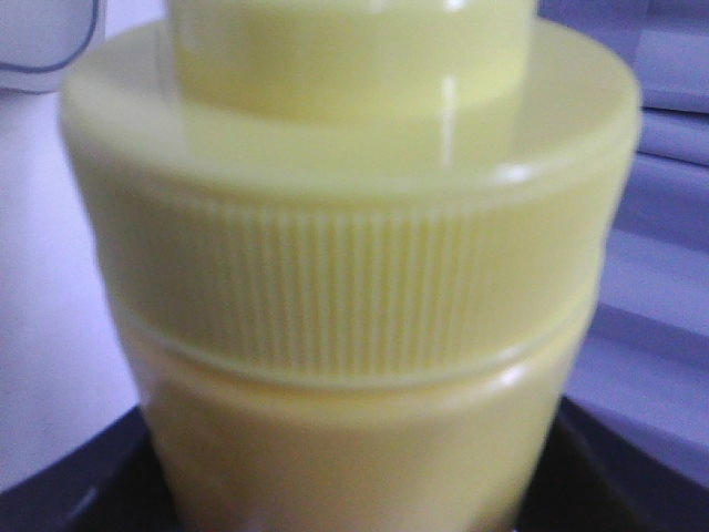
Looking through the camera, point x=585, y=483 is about 6.7 centimetres away.
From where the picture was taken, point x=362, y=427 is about 5.9 centimetres away.
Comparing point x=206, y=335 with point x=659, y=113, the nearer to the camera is point x=206, y=335.
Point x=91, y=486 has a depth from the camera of 6.1 centimetres.
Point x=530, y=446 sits 7.2 centimetres from the camera.
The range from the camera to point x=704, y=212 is 77.8 centimetres.
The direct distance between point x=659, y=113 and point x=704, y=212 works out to 15.3 centimetres.
